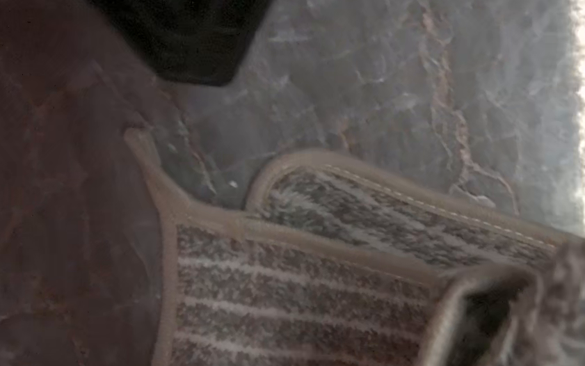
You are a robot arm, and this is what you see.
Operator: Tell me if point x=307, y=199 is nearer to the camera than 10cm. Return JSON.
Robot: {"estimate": false}
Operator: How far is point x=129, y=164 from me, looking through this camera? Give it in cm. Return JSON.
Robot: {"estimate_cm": 18.0}
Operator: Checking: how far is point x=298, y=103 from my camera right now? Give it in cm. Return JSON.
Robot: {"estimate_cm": 16.8}
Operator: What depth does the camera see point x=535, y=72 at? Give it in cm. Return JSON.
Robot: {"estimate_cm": 15.1}
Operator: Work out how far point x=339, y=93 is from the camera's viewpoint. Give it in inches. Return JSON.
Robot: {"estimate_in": 6.5}
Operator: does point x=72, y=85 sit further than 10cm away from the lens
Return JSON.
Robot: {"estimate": true}
